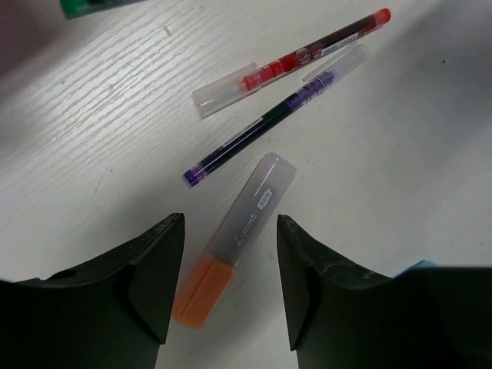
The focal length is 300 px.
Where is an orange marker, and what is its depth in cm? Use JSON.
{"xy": [201, 292], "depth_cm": 17.9}
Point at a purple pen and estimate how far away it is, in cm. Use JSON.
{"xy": [350, 58], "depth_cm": 19.9}
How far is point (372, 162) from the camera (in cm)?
21.7
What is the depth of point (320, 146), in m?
0.203
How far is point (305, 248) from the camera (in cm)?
9.8
